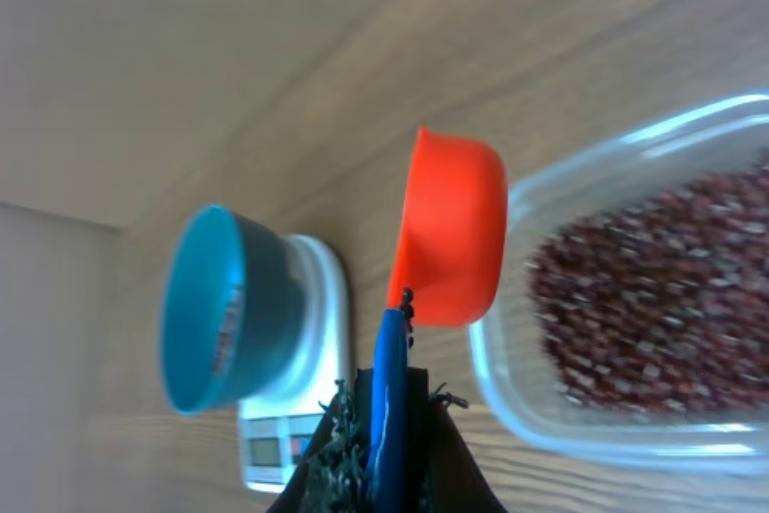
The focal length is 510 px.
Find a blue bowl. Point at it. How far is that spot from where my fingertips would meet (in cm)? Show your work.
Where the fingertips would meet: pixel (403, 422), depth ≈ 9.5 cm
Blue bowl: pixel (219, 307), depth ≈ 48.9 cm
Forward = object depth − fingertip depth = 48.9 − 9.5 = 39.4 cm
Right of the fingertips ≈ -17.9 cm
Down from the fingertips ≈ 3.3 cm
Distance = √(forward² + right² + down²) = √(39.4² + (-17.9)² + 3.3²) = 43.4 cm
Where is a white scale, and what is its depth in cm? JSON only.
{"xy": [278, 412], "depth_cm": 43.5}
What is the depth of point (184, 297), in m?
0.47
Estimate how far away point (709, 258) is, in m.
0.20
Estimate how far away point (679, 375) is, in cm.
20.6
